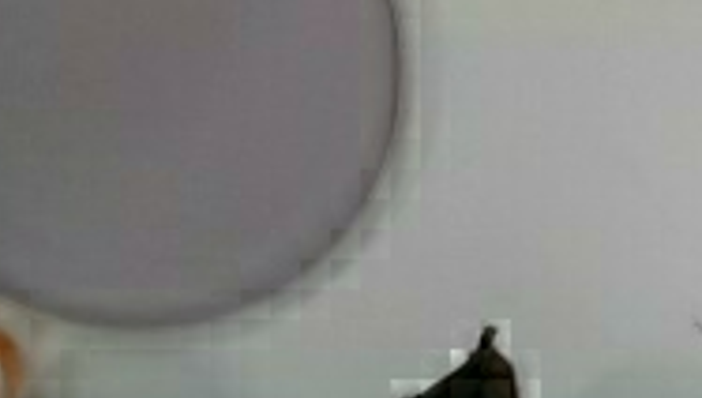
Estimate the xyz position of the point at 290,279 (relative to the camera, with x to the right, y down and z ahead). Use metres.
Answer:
(-0.028, 0.038, 0.544)

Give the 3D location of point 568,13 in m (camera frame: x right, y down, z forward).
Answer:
(0.103, -0.088, 0.540)

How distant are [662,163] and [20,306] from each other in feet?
1.011

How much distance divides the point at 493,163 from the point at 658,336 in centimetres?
11.2

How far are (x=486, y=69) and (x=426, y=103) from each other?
33 millimetres

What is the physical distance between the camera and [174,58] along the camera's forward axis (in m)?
0.550

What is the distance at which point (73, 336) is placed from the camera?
556 mm

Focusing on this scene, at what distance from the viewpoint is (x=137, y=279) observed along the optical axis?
0.549 meters

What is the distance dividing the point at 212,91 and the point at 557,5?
0.167 meters

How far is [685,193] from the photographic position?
1.752 feet

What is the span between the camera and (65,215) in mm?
553

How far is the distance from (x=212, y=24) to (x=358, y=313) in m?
0.152

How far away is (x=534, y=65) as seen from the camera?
21.32 inches

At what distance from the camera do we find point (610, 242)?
0.536m

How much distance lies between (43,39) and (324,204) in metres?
0.152

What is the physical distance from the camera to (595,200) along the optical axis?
0.538 metres

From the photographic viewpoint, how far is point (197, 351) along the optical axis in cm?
55.1

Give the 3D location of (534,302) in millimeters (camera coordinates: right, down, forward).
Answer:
(86, 49, 539)
